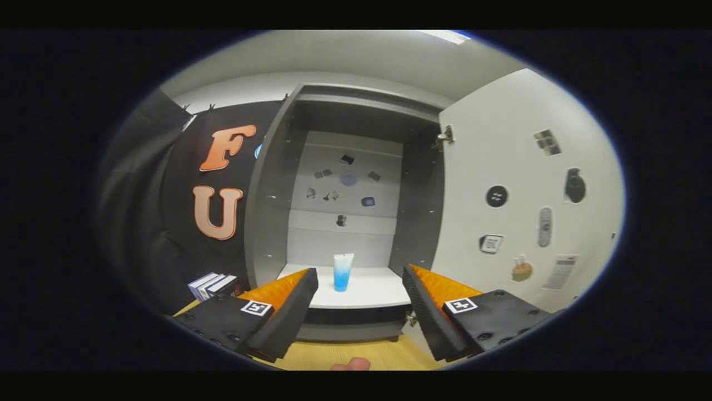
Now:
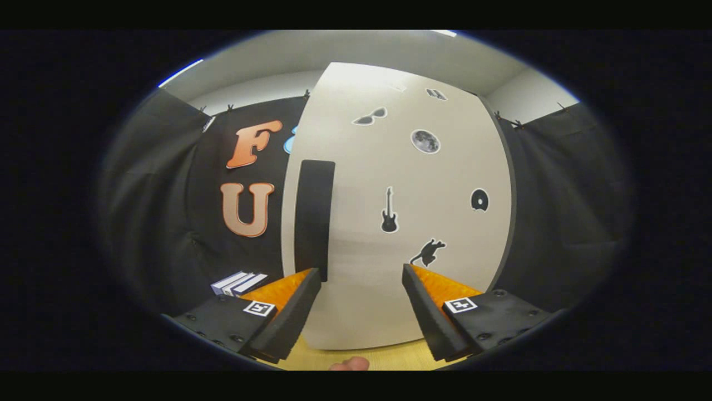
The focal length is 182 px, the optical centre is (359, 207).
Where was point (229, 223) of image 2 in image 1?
[200, 225]
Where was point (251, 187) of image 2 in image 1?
[222, 191]
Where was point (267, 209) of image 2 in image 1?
[235, 214]
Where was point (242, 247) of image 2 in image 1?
[212, 249]
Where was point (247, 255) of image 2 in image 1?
[215, 257]
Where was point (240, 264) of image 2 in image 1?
[210, 266]
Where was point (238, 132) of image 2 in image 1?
[214, 134]
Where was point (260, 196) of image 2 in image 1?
[229, 201]
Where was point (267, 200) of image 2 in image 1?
[235, 205]
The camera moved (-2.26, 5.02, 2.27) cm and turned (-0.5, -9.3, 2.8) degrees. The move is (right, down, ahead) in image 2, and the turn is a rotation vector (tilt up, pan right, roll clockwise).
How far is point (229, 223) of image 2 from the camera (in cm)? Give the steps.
Match in image 1: (200, 225)
Lens distortion: too large to triangulate
Estimated depth ≈ 78.0 cm
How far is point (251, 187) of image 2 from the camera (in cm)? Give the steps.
Match in image 1: (222, 191)
Lens distortion: too large to triangulate
Estimated depth ≈ 79.2 cm
